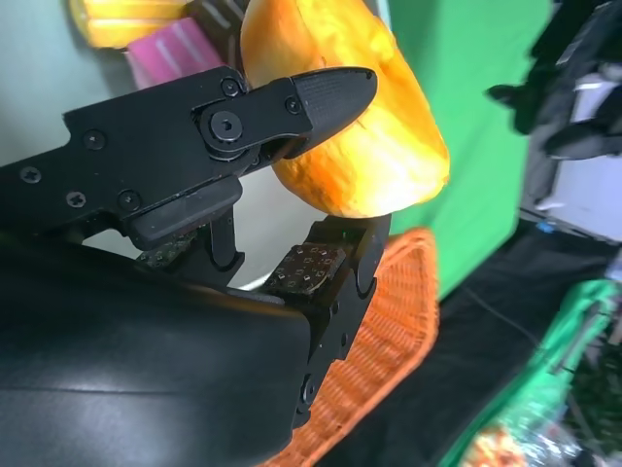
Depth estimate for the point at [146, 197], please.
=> It's about 7.1 centimeters away.
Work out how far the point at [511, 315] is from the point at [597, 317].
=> Straight line: 22.6 centimeters.
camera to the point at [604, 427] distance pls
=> Its depth is about 303.3 centimeters.
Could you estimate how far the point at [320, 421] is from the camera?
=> Its depth is about 38.0 centimeters.
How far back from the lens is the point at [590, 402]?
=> Estimated at 315.4 centimeters.
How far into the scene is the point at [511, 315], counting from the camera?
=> Looks like 85.4 centimeters.
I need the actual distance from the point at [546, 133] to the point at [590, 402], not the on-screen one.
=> Best guess: 389.9 centimeters.
